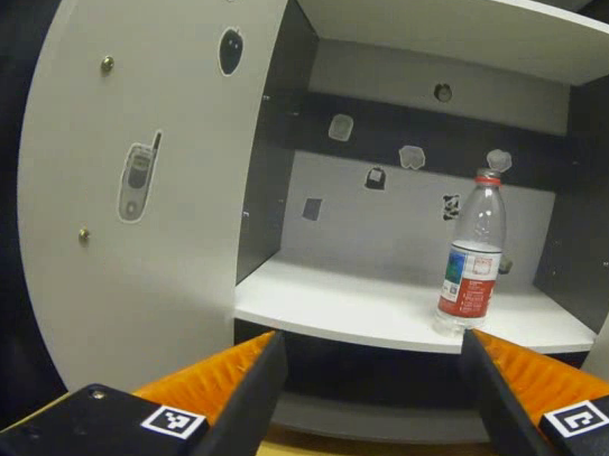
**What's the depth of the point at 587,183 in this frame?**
About 44.0cm

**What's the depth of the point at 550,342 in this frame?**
About 35.7cm

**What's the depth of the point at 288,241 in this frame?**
About 67.6cm

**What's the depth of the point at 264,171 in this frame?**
About 48.9cm

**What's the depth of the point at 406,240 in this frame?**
About 62.9cm

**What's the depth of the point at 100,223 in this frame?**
About 18.0cm

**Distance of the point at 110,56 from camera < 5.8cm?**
Nope

